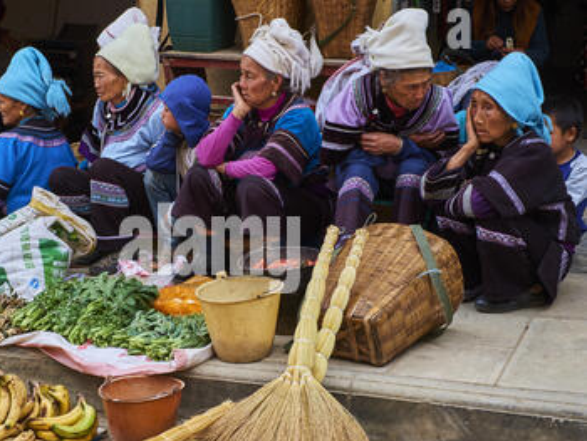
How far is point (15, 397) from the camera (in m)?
5.090
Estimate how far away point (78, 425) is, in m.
5.051
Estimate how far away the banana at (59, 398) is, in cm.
530.5
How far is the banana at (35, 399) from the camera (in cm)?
515.2
